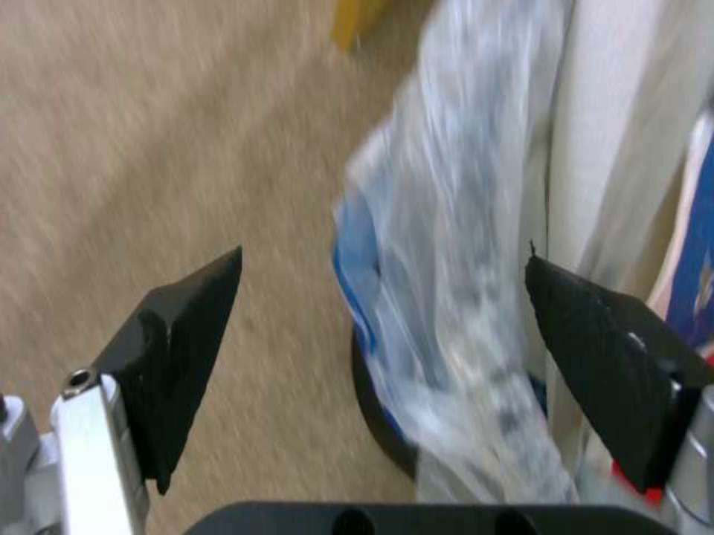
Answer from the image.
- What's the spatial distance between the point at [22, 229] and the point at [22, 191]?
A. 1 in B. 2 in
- A
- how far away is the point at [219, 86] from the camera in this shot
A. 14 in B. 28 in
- A
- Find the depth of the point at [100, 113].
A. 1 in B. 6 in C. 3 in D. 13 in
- D
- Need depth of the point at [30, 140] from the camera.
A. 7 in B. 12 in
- B
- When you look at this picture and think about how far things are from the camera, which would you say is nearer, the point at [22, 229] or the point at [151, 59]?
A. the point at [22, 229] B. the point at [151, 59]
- A
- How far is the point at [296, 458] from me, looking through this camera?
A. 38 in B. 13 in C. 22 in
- B
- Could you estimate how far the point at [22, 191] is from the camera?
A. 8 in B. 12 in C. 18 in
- B
